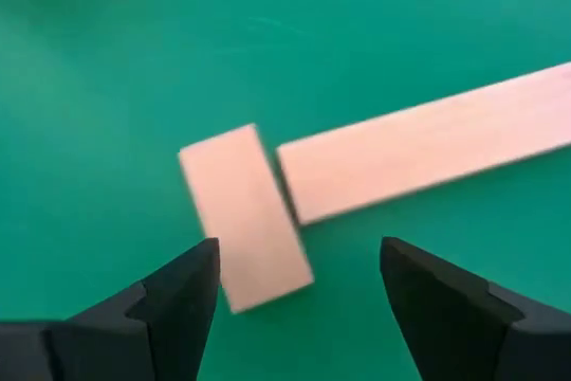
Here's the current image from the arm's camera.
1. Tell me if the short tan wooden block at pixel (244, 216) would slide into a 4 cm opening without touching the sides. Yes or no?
Yes.
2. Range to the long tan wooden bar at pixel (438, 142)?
Around 11.2 cm.
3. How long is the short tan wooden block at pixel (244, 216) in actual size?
Around 5.7 cm.
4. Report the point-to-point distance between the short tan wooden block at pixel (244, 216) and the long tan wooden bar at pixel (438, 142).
Around 6.8 cm.
